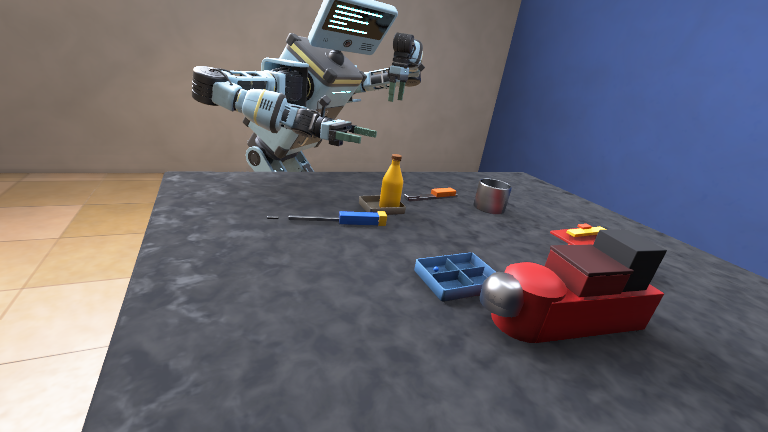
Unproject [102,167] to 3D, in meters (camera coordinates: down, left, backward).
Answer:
(-0.412, 2.393, -2.992)

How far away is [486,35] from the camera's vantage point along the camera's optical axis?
392.6 cm

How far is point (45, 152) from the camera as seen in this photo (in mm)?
2796

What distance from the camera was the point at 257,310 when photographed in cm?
61.1

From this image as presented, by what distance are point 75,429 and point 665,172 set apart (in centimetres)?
364.1

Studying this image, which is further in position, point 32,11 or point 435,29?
point 435,29

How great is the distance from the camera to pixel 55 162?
284.8 centimetres

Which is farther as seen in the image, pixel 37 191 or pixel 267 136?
pixel 37 191

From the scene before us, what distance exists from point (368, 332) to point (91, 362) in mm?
1379

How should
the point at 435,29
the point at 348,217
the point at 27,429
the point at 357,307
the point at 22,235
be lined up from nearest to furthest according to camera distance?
the point at 357,307 < the point at 348,217 < the point at 27,429 < the point at 22,235 < the point at 435,29

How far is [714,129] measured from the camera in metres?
2.41

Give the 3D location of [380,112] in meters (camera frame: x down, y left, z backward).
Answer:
(-1.118, 0.038, -3.801)

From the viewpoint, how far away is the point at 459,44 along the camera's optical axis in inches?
151.20

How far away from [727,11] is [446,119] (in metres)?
2.41

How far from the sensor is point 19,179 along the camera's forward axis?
8.835ft

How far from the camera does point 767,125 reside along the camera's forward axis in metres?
2.17

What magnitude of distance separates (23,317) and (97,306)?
0.823 feet

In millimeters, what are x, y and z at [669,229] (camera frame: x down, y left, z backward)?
(103, -2172, -2677)

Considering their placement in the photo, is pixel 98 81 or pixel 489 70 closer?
pixel 98 81

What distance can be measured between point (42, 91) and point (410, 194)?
3.13 m

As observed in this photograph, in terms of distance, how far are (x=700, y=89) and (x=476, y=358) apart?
3010mm

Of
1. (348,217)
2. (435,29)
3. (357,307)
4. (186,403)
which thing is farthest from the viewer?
(435,29)

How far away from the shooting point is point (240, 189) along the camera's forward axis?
43.02 inches
